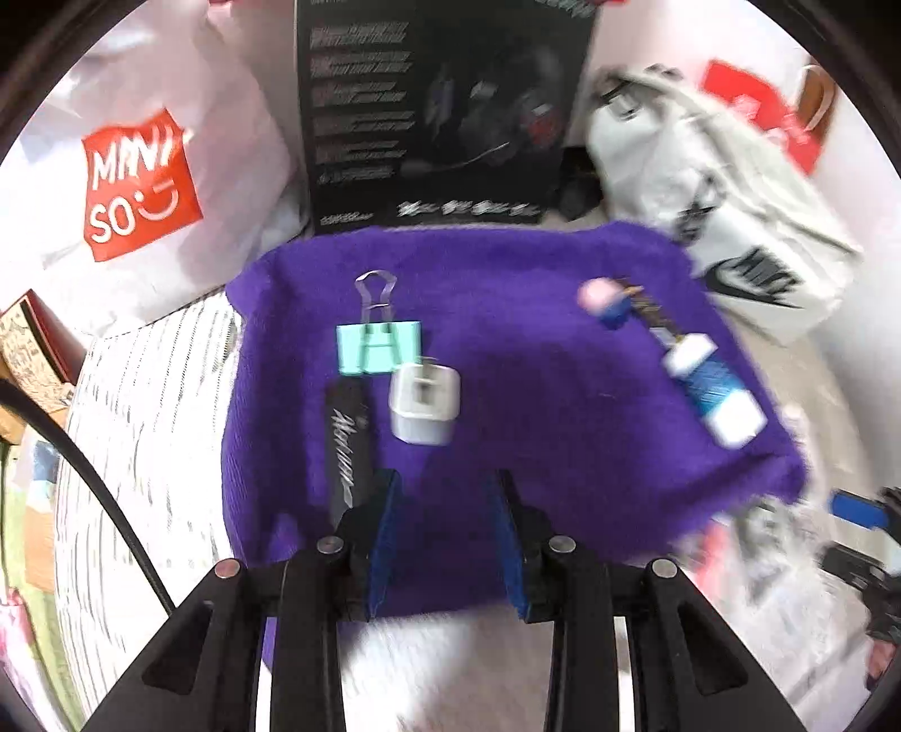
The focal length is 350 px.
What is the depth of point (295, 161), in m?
0.200
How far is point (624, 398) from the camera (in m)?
0.193
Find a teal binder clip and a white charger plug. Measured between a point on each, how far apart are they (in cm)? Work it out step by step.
Teal binder clip: pixel (378, 347), depth ≈ 18.0 cm
White charger plug: pixel (423, 403), depth ≈ 14.7 cm
Offset in the image plane ≈ 3.9 cm
Depth offset = 18.0 − 14.7 = 3.3 cm
Total distance = √(offset in the image plane² + depth offset²) = √(3.9² + 3.3²) = 5.1 cm
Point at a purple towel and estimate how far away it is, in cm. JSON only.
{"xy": [507, 316], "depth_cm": 21.8}
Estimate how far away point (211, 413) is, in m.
0.169
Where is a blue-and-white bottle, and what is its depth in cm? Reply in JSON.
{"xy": [716, 394], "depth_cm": 16.9}
